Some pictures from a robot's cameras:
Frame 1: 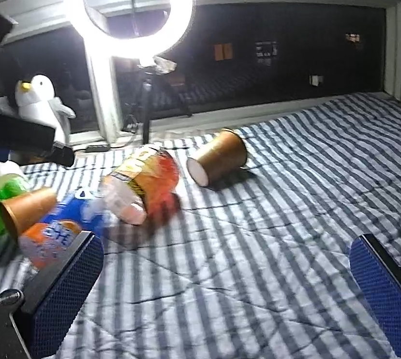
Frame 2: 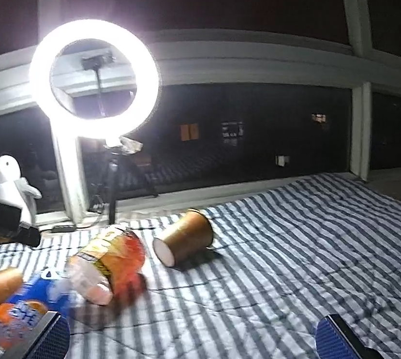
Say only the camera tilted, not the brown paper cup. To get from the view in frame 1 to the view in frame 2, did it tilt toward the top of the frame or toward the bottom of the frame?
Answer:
Toward the top of the frame.
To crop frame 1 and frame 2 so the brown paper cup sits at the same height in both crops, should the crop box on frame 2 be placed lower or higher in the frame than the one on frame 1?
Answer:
Lower.
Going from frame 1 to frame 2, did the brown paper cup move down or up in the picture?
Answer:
Down.
